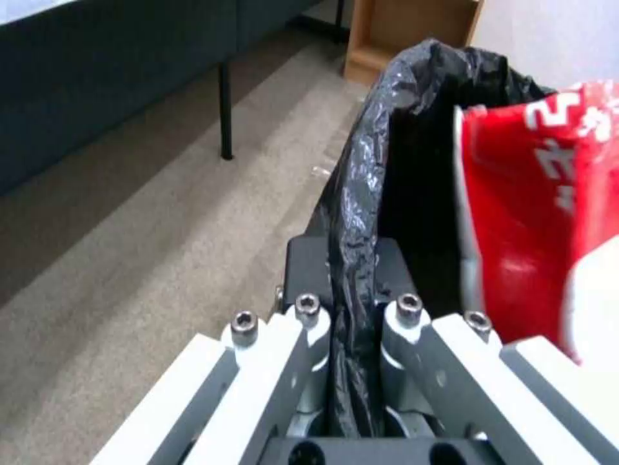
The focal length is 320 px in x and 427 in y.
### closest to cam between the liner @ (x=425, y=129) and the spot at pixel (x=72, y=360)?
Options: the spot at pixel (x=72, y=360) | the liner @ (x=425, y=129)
the liner @ (x=425, y=129)

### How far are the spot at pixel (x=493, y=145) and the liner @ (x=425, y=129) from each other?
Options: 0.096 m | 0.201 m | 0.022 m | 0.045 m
0.045 m

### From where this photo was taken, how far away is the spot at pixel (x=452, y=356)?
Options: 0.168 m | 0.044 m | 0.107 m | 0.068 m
0.068 m

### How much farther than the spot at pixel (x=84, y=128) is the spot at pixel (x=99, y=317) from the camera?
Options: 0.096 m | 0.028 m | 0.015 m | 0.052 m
0.096 m

